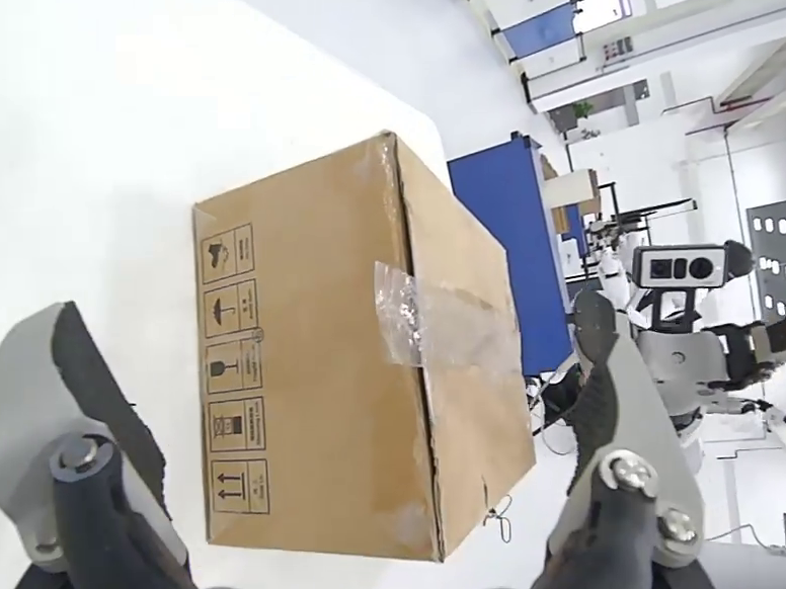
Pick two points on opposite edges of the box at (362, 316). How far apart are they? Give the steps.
Physical span: about 23.8 cm
Endpoints: (355, 146), (373, 555)
Apparent span = sqrt((373 - 355)^2 + (555 - 146)^2) = 409 px
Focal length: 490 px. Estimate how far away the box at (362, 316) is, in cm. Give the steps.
Depth = focal length * physical span / apparent span = 490 * 23.8 / 409 = 28.5 cm
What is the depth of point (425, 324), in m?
0.28
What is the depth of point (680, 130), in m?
6.28
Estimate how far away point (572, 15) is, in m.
5.04
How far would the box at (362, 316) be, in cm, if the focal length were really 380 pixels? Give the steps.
Depth = focal length * physical span / apparent span = 380 * 23.8 / 409 = 22.1 cm
